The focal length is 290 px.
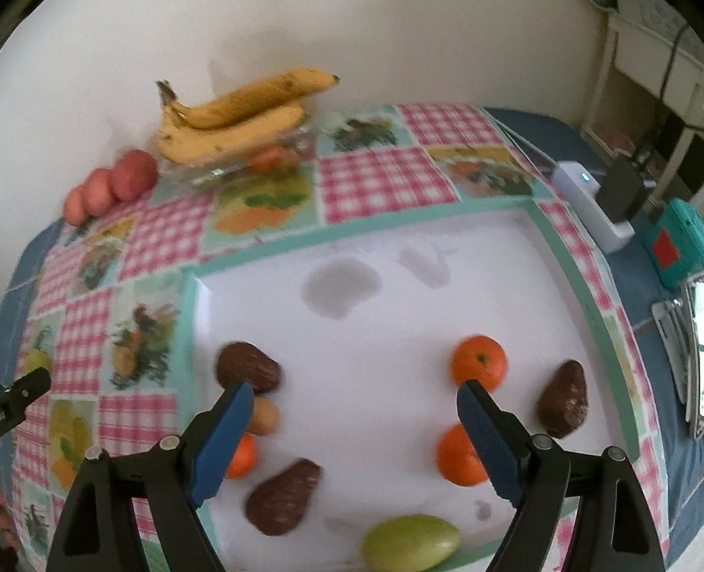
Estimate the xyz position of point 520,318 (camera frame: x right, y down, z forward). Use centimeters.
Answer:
(11.9, 2.1, 18.1)

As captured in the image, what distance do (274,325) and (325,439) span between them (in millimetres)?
85

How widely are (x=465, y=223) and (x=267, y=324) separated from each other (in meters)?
0.168

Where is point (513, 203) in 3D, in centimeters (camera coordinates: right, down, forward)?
(13.1, -6.8, 20.5)

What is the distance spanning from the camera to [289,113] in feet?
0.844

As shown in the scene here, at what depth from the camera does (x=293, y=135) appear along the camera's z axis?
240mm

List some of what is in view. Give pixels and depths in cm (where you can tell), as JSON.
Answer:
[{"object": "plug", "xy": [623, 190]}, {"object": "teal box", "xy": [683, 243]}, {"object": "green mango", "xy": [410, 543], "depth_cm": 9.7}, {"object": "small brown kiwi", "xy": [264, 416], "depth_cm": 14.6}]

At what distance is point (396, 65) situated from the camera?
0.316m

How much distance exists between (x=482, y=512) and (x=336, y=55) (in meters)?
0.484

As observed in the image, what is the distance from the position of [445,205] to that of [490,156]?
15.6 centimetres

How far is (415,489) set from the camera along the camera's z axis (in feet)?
0.444

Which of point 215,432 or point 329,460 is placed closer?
point 215,432

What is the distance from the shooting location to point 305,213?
0.247 meters

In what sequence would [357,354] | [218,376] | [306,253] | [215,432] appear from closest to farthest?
[215,432] → [218,376] → [357,354] → [306,253]

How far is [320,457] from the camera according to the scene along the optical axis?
0.492 ft

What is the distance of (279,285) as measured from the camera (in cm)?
21.2

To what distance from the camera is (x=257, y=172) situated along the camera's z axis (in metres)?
0.291

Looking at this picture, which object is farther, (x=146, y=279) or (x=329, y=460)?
(x=146, y=279)
